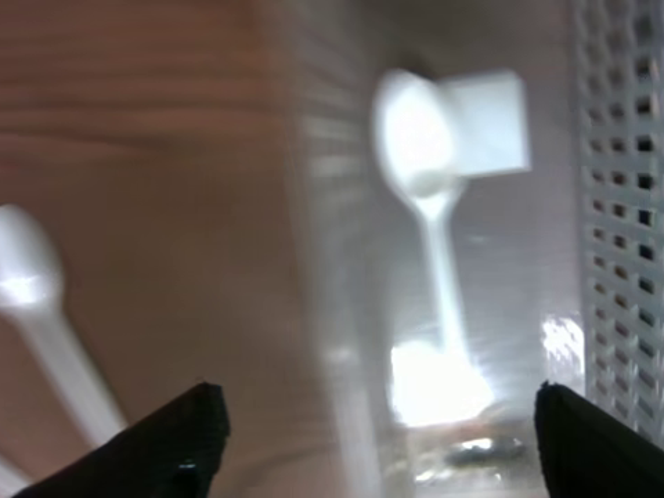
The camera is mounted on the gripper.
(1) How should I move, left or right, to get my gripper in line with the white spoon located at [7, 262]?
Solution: left
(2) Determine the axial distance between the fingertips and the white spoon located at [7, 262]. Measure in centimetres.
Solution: 15.6
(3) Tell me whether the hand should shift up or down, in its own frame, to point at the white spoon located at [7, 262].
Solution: down
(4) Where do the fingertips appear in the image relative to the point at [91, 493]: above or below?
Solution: above
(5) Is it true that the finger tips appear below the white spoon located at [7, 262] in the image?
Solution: yes
